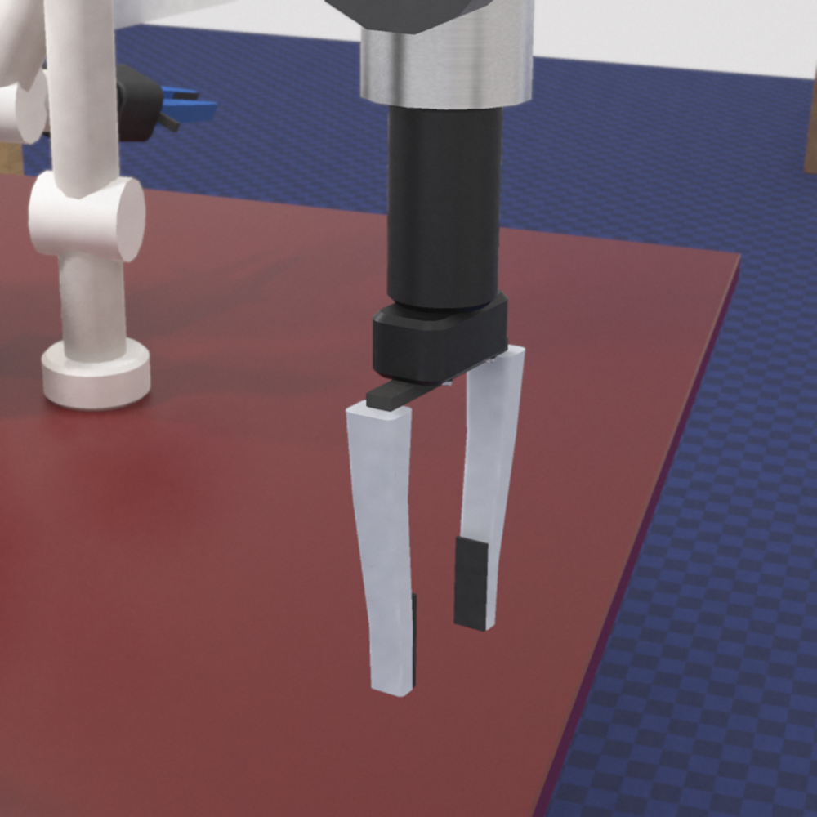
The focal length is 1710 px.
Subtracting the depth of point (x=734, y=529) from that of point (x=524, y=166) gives 183.4 cm.
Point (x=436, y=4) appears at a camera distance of 57.4 cm.
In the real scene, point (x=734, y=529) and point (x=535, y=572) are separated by 147.8 cm, point to point.
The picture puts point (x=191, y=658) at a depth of 101.8 cm.
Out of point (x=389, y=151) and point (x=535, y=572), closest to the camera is point (x=389, y=151).
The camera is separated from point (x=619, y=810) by 191.2 cm.
